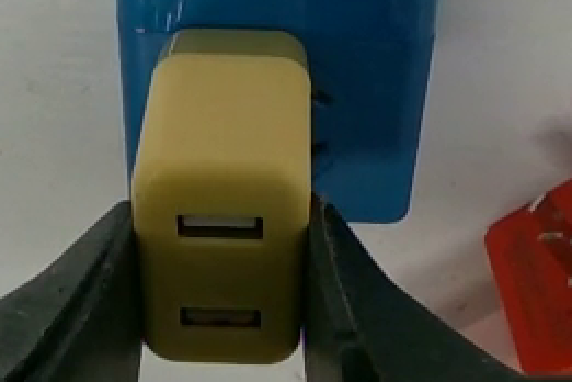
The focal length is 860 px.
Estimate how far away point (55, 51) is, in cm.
22.6
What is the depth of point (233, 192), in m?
0.125
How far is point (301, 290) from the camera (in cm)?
13.2
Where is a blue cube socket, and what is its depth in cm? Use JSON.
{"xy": [281, 12], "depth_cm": 15.5}
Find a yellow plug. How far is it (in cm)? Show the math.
Position in the image: (222, 192)
Edge pixels: (132, 197), (310, 197)
Apparent size = 310 − 132 = 178 px
Actual size ≈ 2.6 cm
Depth = focal length × actual size / apparent size = 860 × 2.6 / 178 = 12.6 cm
